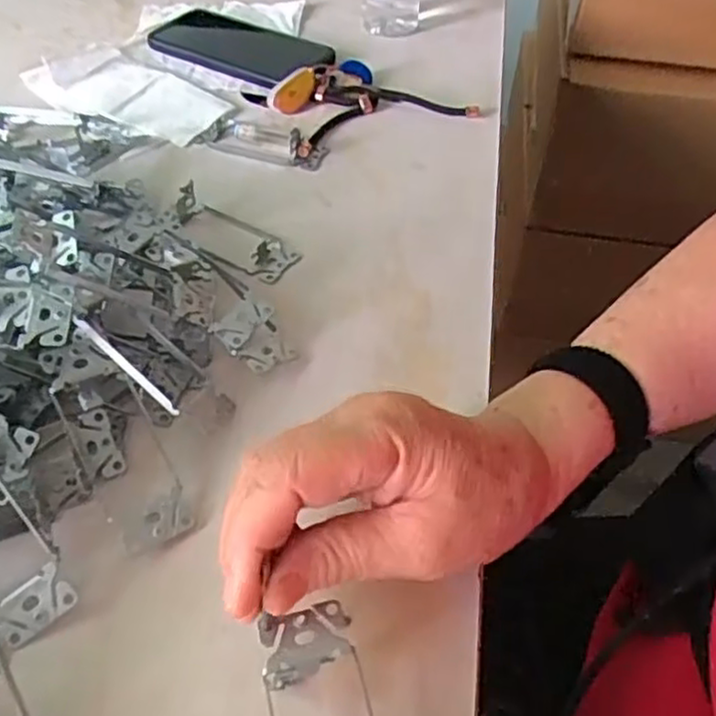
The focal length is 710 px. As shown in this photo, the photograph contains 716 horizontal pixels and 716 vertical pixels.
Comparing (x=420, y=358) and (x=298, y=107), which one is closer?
(x=420, y=358)

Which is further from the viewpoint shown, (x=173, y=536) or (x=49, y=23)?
(x=49, y=23)

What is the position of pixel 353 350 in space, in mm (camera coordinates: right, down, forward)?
(-2, -5, 406)

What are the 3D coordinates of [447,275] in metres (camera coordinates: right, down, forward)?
(0.057, -0.053, 0.447)

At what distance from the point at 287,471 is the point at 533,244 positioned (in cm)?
74.6

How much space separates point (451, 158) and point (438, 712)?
38.2 centimetres

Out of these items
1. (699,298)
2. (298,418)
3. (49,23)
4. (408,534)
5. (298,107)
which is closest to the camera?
(408,534)

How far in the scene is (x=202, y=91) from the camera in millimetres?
570

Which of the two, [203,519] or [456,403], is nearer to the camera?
[203,519]

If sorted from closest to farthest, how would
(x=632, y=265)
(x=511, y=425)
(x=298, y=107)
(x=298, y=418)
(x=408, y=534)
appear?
(x=408, y=534) → (x=511, y=425) → (x=298, y=418) → (x=298, y=107) → (x=632, y=265)

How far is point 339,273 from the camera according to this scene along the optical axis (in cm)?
44.1

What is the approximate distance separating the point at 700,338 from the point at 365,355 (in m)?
0.17

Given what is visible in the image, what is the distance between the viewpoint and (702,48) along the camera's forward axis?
734 millimetres

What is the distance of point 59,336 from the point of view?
0.32m

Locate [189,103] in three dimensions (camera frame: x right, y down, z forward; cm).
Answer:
(-13.5, -20.4, 55.3)

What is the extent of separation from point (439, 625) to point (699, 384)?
16.2 centimetres

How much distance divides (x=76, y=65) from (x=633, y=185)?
2.045 ft

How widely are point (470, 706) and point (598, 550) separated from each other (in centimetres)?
15.9

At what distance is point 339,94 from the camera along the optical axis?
0.56 meters

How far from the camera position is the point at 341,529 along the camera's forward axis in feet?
0.87

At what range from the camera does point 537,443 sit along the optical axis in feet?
0.97

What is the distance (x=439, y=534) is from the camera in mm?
265

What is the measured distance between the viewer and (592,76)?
2.434ft
